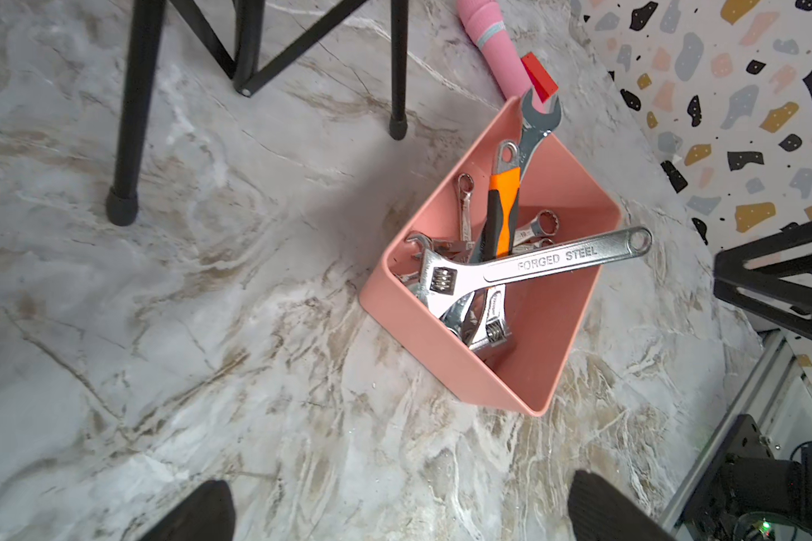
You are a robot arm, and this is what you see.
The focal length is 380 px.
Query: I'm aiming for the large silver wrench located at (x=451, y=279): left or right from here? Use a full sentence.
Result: Relative to the gripper, the large silver wrench located at (x=451, y=279) is on the right.
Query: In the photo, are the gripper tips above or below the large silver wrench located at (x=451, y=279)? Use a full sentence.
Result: The gripper tips appear below the large silver wrench located at (x=451, y=279) in the photo.
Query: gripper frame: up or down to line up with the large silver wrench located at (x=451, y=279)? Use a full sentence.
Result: To aim directly at the large silver wrench located at (x=451, y=279), the end effector must shift, in its own frame, down.
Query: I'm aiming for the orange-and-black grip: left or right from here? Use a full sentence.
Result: Relative to the gripper, the orange-and-black grip is on the right.
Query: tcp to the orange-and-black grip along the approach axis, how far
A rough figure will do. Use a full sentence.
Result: The axial distance from the jaws to the orange-and-black grip is 25cm.
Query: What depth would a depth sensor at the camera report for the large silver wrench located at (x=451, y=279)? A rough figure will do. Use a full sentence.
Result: From the look of it, the large silver wrench located at (x=451, y=279) is 30cm from the camera.
